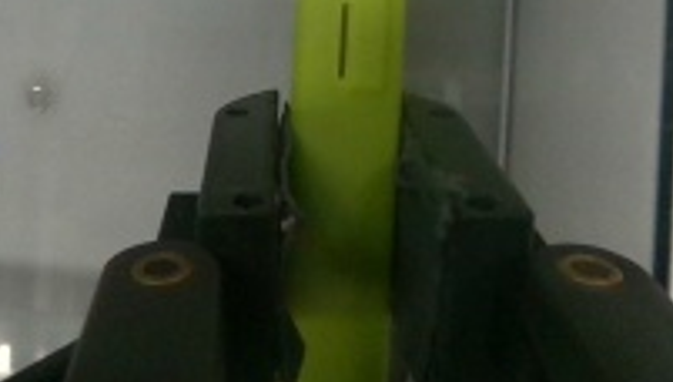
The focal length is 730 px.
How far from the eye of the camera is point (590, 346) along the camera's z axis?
0.212 feet

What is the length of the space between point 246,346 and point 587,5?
12.1 cm

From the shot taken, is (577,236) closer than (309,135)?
No

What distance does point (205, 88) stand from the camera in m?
0.172

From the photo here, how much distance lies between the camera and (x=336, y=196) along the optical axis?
0.090 m

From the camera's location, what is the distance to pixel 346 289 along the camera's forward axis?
92 millimetres

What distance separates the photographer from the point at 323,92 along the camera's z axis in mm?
88

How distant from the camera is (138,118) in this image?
0.571 feet

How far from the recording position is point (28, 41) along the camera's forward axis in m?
0.175

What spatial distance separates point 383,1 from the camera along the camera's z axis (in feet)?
0.274

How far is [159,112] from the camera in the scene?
0.173m

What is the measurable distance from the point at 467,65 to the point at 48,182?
10.6 cm

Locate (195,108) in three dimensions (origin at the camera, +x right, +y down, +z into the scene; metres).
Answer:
(-0.034, -0.020, 0.173)

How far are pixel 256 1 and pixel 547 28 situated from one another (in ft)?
0.217

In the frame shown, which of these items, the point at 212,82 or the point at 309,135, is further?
the point at 212,82

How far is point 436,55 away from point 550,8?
0.027 metres

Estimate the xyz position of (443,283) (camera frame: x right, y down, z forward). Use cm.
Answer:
(1.1, 0.9, 7.8)

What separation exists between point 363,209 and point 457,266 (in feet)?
0.055

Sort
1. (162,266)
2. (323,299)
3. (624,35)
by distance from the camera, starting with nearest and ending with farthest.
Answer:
(162,266), (323,299), (624,35)

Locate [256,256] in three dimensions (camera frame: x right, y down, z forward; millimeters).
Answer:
(-8, 7, 76)

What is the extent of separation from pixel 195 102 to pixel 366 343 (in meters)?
0.096

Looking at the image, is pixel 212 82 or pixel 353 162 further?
pixel 212 82

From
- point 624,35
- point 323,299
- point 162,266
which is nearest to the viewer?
point 162,266
